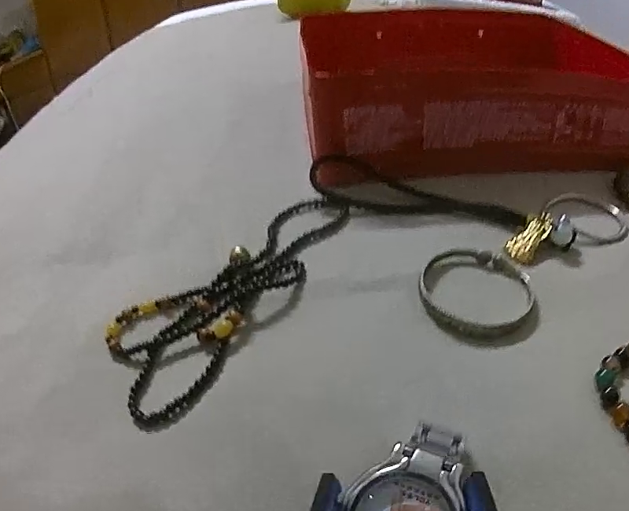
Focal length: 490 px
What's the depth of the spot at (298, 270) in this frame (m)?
The camera is 0.215m from the spot at (298, 270).
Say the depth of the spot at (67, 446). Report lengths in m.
Roughly 0.161m from the viewpoint.
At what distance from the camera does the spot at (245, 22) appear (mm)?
Estimated at 812mm.
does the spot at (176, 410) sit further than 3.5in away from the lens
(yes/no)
Yes
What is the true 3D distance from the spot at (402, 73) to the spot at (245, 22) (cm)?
About 68.5cm apart.
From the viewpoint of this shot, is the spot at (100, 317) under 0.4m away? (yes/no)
Yes
